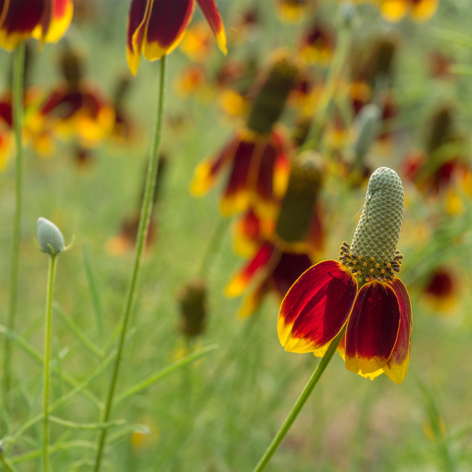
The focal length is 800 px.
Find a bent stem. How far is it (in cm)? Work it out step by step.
Location: (17, 211)
Edge pixels: (6, 406), (23, 41)
Size in pixels = sqrt((23 - 6)**2 + (406 - 41)**2) = 365 px
Real size ~ 12.8 cm
Depth = focal length * real size / size in pixels = 800 * 12.8 / 365 = 28.1 cm
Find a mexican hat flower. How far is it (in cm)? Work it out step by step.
Location: (362, 305)
Edge pixels: (347, 367), (390, 169)
Size in pixels = sqrt((390 - 347)**2 + (367 - 169)**2) = 203 px
Real size ~ 4.9 cm
Depth = focal length * real size / size in pixels = 800 * 4.9 / 203 = 19.3 cm
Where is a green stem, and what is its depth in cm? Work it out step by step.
Location: (137, 254)
Edge pixels: (97, 469), (165, 58)
Size in pixels = sqrt((165 - 97)**2 + (469 - 58)**2) = 417 px
Real size ~ 11.9 cm
Depth = focal length * real size / size in pixels = 800 * 11.9 / 417 = 22.8 cm
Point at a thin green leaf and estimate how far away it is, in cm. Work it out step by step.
Location: (61, 399)
Edge pixels: (5, 450), (115, 356)
Size in pixels = sqrt((115 - 5)**2 + (450 - 356)**2) = 145 px
Real size ~ 4.4 cm
Depth = focal length * real size / size in pixels = 800 * 4.4 / 145 = 24.3 cm
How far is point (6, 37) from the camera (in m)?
0.26
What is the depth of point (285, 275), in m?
0.34
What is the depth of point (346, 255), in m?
0.20
